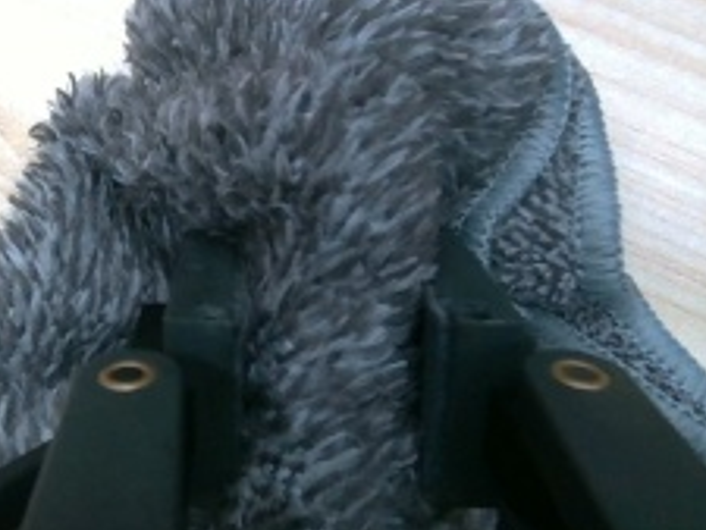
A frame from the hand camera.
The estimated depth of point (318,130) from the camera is 81 mm.
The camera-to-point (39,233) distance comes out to 85 mm.
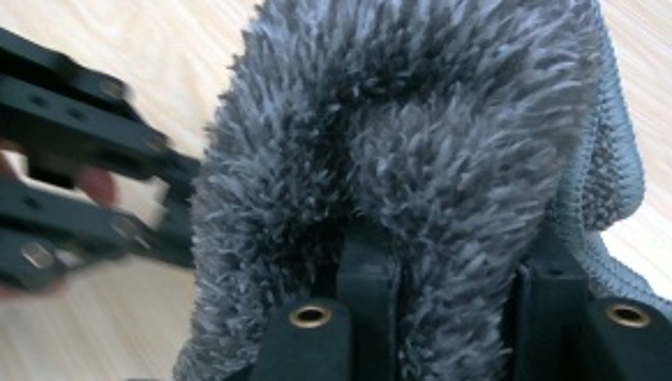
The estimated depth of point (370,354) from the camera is 78 mm.
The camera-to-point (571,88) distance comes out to 74 mm.
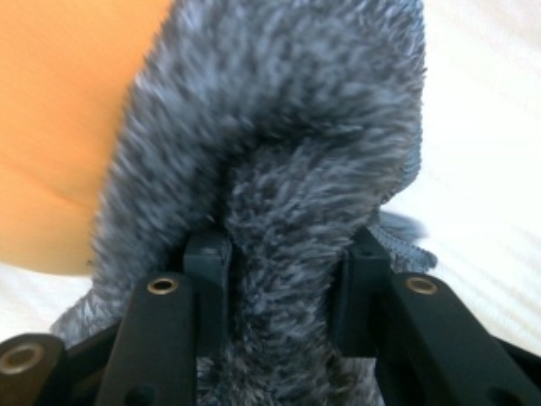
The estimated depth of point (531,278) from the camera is 149 mm.
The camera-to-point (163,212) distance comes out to 79 mm.
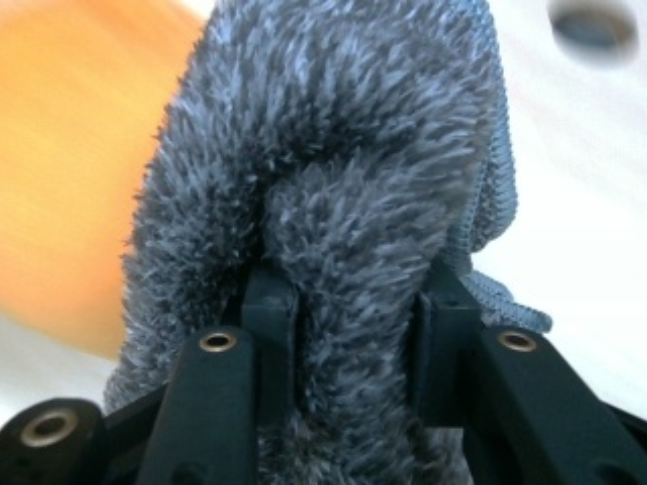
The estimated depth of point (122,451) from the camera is 61 mm.
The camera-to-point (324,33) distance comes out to 67 mm.
